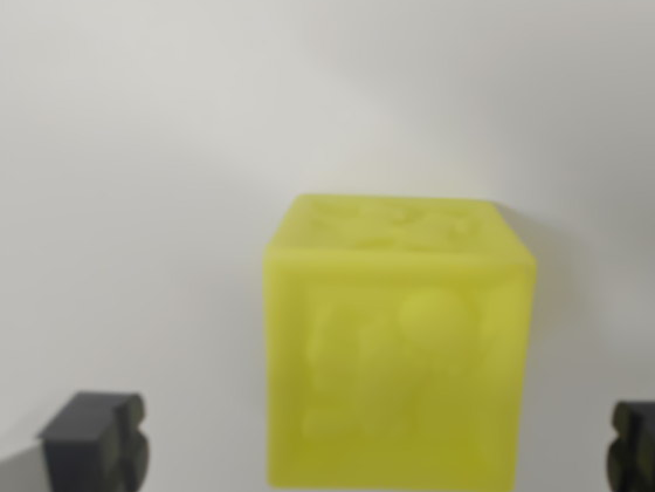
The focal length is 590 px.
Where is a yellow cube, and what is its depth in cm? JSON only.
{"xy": [399, 299], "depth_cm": 12.0}
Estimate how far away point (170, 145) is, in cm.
16.1
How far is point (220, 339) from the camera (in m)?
0.176
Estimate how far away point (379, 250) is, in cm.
11.9
